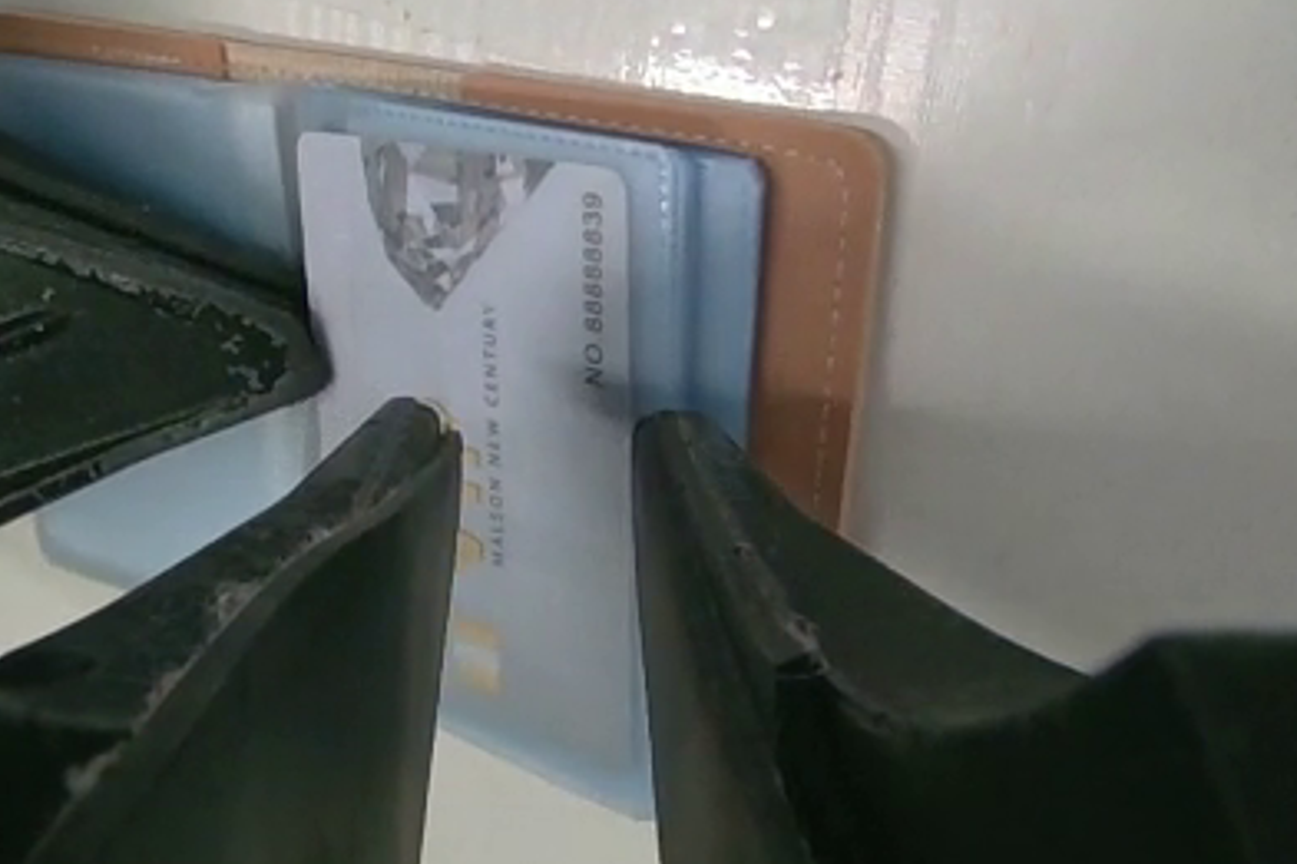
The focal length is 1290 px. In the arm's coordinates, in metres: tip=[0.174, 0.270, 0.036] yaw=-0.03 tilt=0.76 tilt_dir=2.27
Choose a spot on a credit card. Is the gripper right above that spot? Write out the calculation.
Credit card: at (507, 312)
Where the gripper would land: (629, 377)
Gap right in the picture: about -0.019 m
Gap up in the picture: about 0.005 m
Picture right, in the arm's axes = (cos(yaw), sin(yaw)) = (cos(-0.03), sin(-0.03)) = (1.000, -0.030)
Picture up, in the arm's axes = (-sin(yaw), cos(yaw)) = (0.030, 1.000)
Move = gap right * picture right + gap up * picture up = -0.019 * (1.000, -0.030) + 0.005 * (0.030, 1.000) = (-0.019, 0.006) m
New position = tip + move = (0.174, 0.270) + (-0.019, 0.006) = (0.155, 0.276) m
Distance to move = sqrt((-0.019)^2 + 0.006^2) = 0.01992 m
Lined up (within 0.02 m)? 0.01992 < 0.02, so yes
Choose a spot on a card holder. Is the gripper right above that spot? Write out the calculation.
Card holder: at (825, 283)
Where the gripper would land: (629, 377)
Gap right in the picture: about 0.023 m
Gap up in the picture: about 0.016 m
Picture right, in the arm's axes = (cos(yaw), sin(yaw)) = (cos(-0.03), sin(-0.03)) = (1.000, -0.030)
Picture up, in the arm's axes = (-sin(yaw), cos(yaw)) = (0.030, 1.000)
Move = gap right * picture right + gap up * picture up = 0.023 * (1.000, -0.030) + 0.016 * (0.030, 1.000) = (0.023, 0.015) m
New position = tip + move = (0.174, 0.270) + (0.023, 0.015) = (0.197, 0.285) m
Distance to move = sqrt(0.023^2 + 0.015^2) = 0.027 m
Lined up (within 0.02 m)? 0.027 >= 0.02, so no
